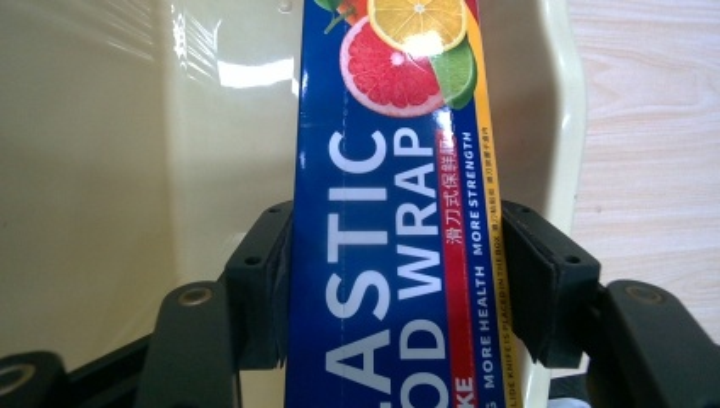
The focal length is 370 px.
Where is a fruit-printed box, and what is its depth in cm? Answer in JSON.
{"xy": [401, 339], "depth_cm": 8.1}
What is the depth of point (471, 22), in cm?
9.8
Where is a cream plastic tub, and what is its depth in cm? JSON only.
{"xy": [148, 84], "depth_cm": 19.5}
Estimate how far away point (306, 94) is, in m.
0.092
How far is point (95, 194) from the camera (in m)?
0.145
